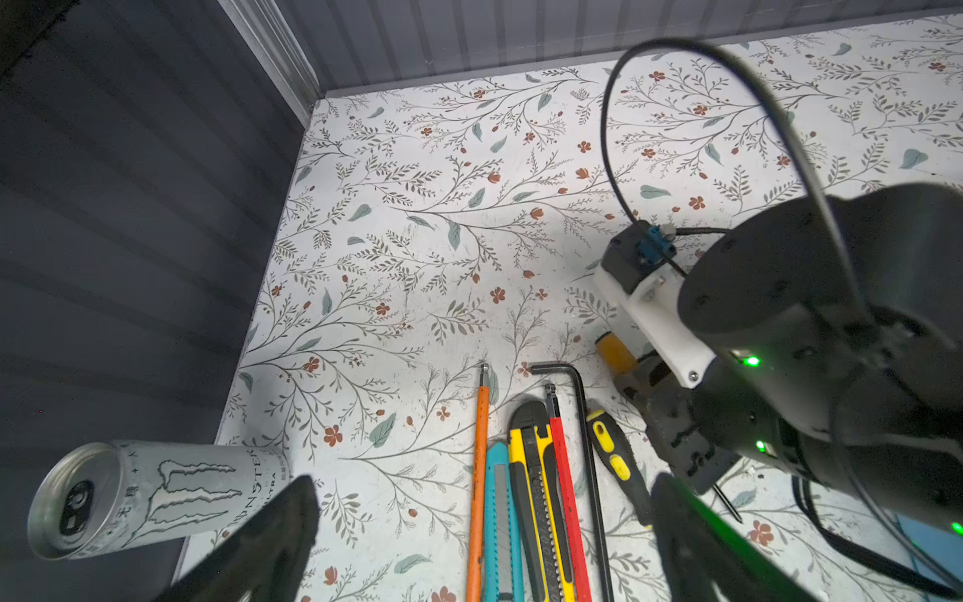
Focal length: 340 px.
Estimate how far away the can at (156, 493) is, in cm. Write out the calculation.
Actual span ≈ 6.0 cm
Opposite edges: (145, 442), (166, 539)
Apparent span = sqrt((166 - 145)^2 + (539 - 442)^2) = 99 px
Depth = focal length * actual span / apparent span = 340 * 6.0 / 99 = 20.6 cm
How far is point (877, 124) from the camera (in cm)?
37.2
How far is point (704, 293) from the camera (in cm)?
13.1
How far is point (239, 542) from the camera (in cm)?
7.0
